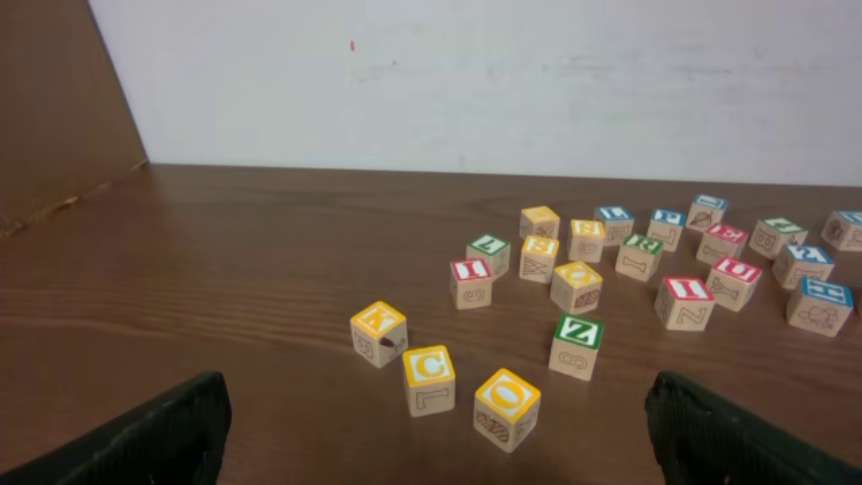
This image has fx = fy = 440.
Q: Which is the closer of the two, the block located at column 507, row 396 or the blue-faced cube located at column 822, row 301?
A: The block.
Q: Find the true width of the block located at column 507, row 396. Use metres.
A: Roughly 0.041 m.
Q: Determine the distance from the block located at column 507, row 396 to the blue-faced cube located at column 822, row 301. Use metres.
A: Roughly 0.262 m.
